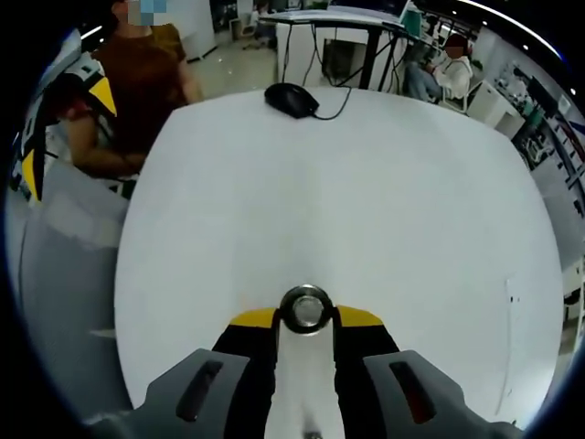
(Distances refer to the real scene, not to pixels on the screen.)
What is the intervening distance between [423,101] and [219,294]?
6.749 ft

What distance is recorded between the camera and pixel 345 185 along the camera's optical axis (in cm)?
22.6

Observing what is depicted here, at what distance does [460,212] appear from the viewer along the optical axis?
21.4cm

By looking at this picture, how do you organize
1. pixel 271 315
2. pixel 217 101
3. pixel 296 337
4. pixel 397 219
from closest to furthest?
pixel 271 315
pixel 296 337
pixel 397 219
pixel 217 101

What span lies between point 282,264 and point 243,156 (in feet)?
0.512

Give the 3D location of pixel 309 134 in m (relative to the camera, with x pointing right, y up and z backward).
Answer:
(0.014, 0.129, -0.266)

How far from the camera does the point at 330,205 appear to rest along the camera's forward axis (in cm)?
21.4

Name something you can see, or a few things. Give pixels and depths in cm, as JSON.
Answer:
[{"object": "large washer", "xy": [306, 310], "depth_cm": 11.5}]

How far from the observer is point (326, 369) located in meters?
0.141

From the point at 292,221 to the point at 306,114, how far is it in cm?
19.1

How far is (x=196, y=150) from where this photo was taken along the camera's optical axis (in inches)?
10.07

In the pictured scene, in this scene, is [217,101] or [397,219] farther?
[217,101]

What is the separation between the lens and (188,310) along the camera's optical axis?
161 mm

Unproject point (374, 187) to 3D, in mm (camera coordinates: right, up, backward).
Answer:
(93, 44, -227)

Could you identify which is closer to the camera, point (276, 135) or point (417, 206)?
point (417, 206)

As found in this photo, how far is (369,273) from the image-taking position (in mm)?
181

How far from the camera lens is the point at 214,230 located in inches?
7.87

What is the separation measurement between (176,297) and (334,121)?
1.084ft
